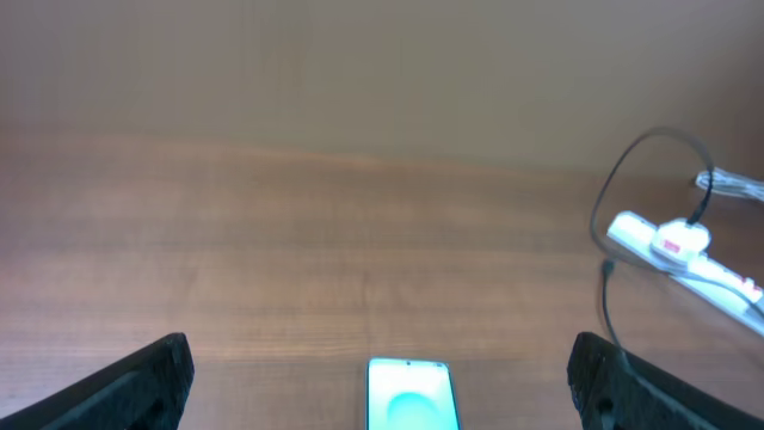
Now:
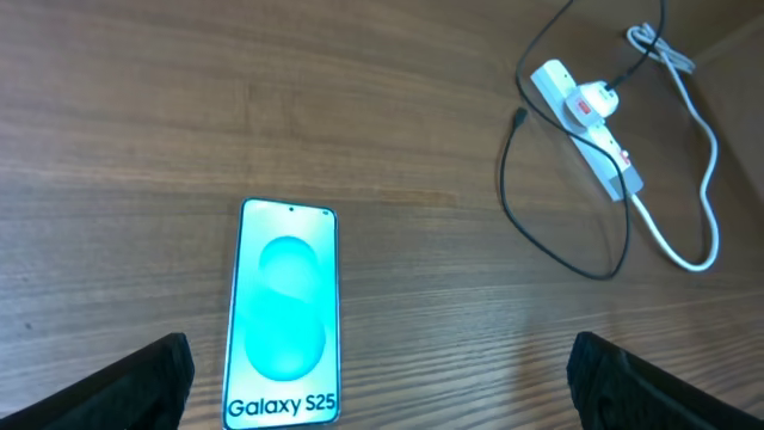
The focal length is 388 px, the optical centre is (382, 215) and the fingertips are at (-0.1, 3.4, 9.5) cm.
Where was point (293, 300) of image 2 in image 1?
out of view
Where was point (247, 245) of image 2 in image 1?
[375, 401]
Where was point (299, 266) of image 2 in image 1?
[422, 420]
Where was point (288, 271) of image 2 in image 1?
[413, 424]
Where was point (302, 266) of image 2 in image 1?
[425, 419]
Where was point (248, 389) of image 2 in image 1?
out of view
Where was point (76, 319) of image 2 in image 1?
out of view
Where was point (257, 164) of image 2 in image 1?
[376, 334]
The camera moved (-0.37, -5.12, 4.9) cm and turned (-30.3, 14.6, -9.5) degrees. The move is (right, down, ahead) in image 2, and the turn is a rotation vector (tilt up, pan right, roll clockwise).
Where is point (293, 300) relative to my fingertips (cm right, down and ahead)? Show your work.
In image 1: out of view, so can't triangulate
Depth ≈ 25.5 cm
Right of the camera = (x - centre x) * depth / focal length = (293 - 382) * 25.5 / 388 = -5.8 cm
Down from the camera = (y - centre y) * depth / focal length = (300 - 215) * 25.5 / 388 = 5.6 cm
Offset = (right, down, depth) - fingertips = (-5.8, 5.6, 25.5) - (-0.1, 3.4, 9.5) = (-5.7, 2.2, 16.0) cm
Would closing now pinch that exact spot? no
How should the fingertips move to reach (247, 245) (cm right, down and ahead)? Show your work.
In image 1: (375, 401)
Lens distortion: small
Without the rotation = (375, 401) rotated by (30.3, -14.6, 9.5) degrees = (264, 174)
Parallax in y = 174 - 245 = -71 px
Pixels from centre = 174 - 215 = -41 px
Depth = (focal length * move down - pixels from centre * move ahead) / parallax = (388 * (-5.12) - (-41) * 4.9) / (-71) = (-1986.56 - (-200.9)) / (-71) = -1785.66 / (-71) = 25.2 cm
Right of the camera = (x - centre x) * depth / focal length = (247 - 382) * 25.2 / 388 = -8.8 cm
Down from the camera = (y - centre y) * depth / focal length = (245 - 215) * 25.2 / 388 = 1.9 cm
Offset = (right, down, depth) - fingertips = (-8.8, 1.9, 25.2) - (-0.1, 3.4, 9.5) = (-8.7, -1.5, 15.7) cm
Would closing now pinch that exact spot? no
